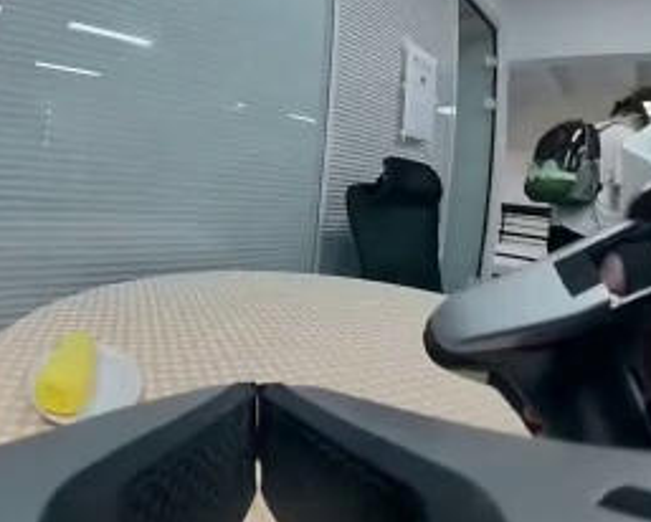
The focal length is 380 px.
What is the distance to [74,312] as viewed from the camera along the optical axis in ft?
1.775

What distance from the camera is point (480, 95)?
2.476 metres

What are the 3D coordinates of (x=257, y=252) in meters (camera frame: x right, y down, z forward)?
(-0.210, -0.025, 1.178)

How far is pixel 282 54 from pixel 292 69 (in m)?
0.063

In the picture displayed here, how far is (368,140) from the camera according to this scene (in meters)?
1.482

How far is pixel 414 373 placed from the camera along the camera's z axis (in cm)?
53.5

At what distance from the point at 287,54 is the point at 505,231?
2.435 meters

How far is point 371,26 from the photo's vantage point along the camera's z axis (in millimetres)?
1379

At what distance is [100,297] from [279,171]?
0.711m

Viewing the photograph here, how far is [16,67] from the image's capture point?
563mm

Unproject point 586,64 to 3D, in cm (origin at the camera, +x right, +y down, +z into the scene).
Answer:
(191.9, -129.9, 235.1)

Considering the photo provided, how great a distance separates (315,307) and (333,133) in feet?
2.550

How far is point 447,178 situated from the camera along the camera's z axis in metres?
2.085

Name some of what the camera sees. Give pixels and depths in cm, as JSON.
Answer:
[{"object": "plate", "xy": [107, 383], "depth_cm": 38.3}, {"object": "table", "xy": [262, 302], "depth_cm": 75.3}]

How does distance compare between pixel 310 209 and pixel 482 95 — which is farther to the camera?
pixel 482 95

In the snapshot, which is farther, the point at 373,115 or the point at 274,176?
the point at 373,115

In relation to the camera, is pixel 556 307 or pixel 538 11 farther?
pixel 538 11

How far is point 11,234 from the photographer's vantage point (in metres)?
0.644
